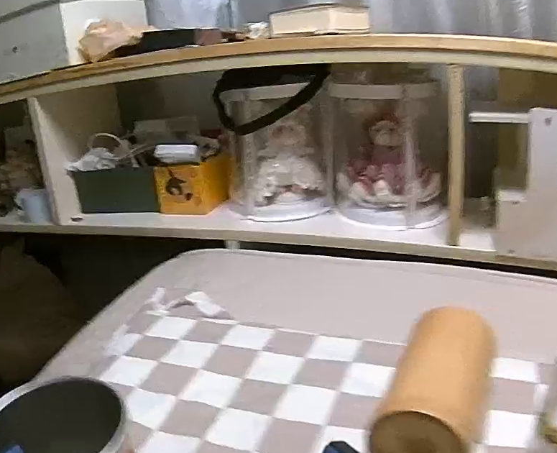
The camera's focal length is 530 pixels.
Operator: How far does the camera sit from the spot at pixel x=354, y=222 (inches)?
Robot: 31.9in
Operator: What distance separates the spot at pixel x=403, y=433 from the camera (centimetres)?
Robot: 29.6cm
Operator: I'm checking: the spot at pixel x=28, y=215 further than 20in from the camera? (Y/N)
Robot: Y
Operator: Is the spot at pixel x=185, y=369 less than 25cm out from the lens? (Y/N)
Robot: N
